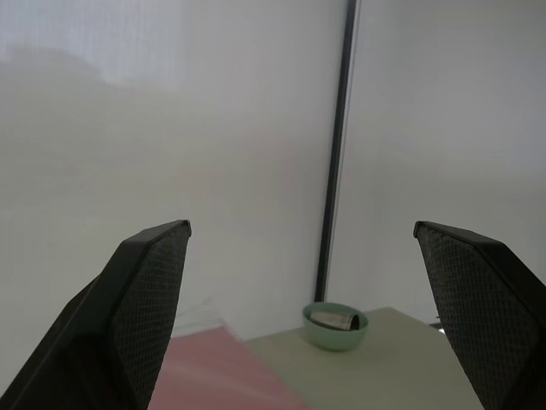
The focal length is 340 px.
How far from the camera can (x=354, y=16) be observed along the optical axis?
75.2cm

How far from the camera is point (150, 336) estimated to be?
0.071m

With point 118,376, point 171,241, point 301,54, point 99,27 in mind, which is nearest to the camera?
point 118,376

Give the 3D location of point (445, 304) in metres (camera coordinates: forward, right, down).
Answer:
(0.086, 0.044, 0.025)

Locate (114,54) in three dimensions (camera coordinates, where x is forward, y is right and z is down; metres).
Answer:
(0.552, -0.259, -0.247)

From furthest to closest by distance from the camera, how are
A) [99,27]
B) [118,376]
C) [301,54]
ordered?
[301,54], [99,27], [118,376]

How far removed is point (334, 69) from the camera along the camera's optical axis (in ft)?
2.534

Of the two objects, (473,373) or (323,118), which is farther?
(323,118)

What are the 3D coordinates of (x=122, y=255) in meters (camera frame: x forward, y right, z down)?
(0.071, -0.032, 0.011)

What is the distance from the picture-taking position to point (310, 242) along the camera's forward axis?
81.9cm

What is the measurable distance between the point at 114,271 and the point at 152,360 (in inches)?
0.84

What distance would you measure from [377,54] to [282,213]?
42.6 centimetres

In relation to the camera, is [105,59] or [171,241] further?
[105,59]

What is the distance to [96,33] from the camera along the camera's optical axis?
0.536m

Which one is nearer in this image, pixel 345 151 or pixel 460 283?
pixel 460 283

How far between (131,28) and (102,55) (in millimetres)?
66

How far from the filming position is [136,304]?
0.065 meters

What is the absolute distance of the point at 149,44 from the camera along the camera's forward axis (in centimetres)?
57.4

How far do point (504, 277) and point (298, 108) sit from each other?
0.726 meters

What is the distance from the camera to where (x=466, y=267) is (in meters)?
0.077

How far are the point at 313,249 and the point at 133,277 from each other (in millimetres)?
776

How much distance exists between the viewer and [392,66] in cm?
79.7

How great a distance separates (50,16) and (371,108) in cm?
64.1
